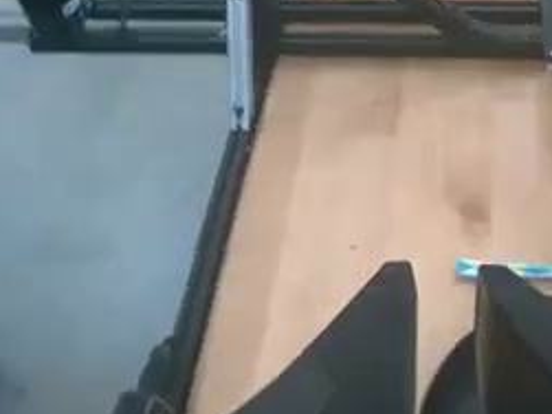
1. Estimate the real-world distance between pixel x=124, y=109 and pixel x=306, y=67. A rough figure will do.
Estimated: 1.3 m.
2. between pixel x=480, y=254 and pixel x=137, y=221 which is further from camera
Pixel x=137, y=221, by depth.
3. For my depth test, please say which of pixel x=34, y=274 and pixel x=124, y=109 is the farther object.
The more distant is pixel x=124, y=109.
